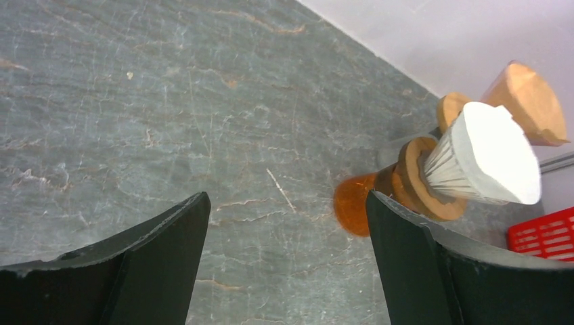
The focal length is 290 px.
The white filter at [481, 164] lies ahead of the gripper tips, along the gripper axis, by seven centimetres.
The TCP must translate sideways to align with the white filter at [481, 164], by sixteen centimetres right.
